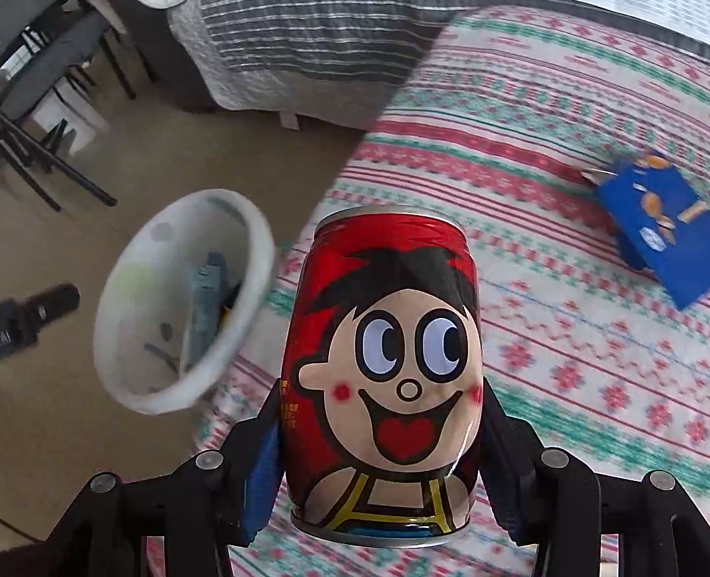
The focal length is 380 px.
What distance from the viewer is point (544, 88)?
0.784ft

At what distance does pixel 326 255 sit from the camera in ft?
0.326

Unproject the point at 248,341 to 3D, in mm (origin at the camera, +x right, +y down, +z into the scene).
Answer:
(-64, 31, 220)

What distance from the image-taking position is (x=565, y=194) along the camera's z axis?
0.657 feet

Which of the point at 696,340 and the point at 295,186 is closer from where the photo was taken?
the point at 696,340

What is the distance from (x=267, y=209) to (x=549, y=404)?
61.7cm

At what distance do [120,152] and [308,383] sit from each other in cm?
123.8

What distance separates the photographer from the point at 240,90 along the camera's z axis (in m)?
0.675

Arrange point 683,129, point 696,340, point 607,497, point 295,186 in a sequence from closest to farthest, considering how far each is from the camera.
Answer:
point 607,497
point 696,340
point 683,129
point 295,186

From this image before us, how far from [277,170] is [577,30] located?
592mm

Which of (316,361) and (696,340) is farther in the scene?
(696,340)

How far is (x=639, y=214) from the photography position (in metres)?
0.165

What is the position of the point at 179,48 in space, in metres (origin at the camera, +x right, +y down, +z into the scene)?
(-0.381, -0.504, 0.629)

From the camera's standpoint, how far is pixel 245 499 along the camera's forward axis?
6.8 centimetres

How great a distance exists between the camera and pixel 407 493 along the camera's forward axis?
0.076 metres

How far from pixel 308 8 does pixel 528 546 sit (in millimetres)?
609

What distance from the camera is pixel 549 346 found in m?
0.171
